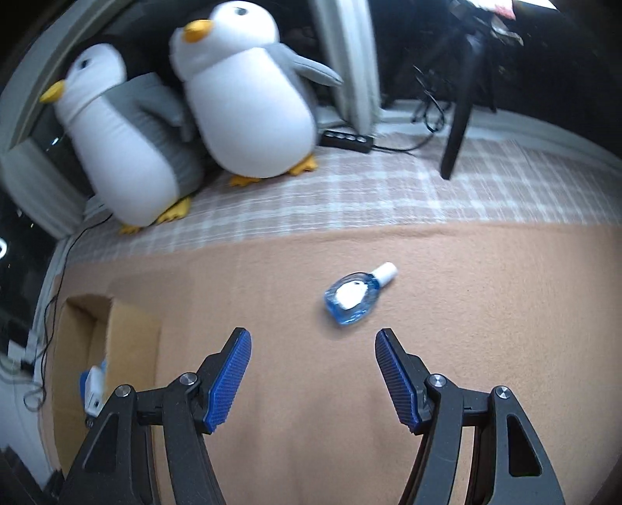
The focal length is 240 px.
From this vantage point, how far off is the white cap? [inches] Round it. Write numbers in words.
Seven inches.
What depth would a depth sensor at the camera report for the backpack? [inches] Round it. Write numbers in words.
No backpack visible.
